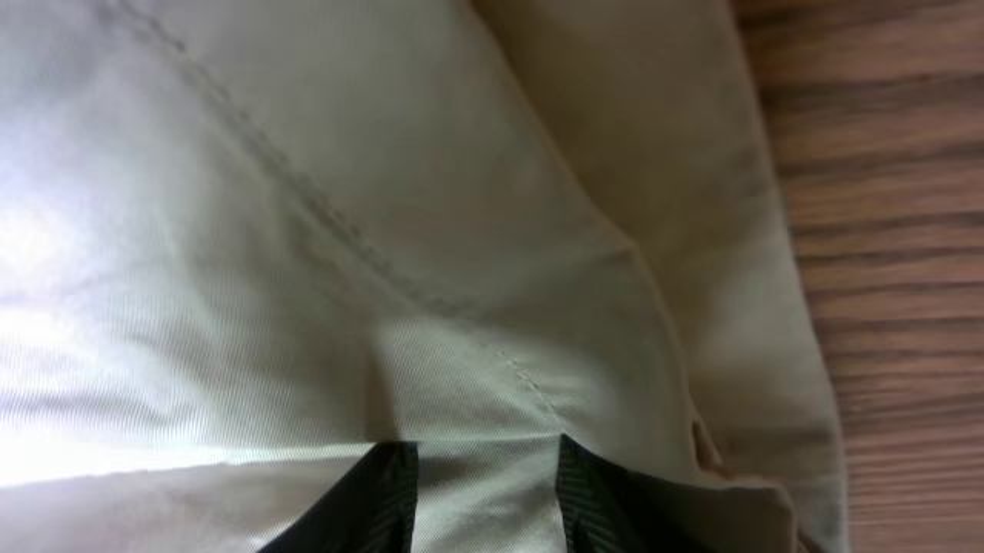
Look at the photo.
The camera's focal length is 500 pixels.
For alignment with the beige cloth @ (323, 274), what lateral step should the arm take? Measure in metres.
It's 0.022 m left.
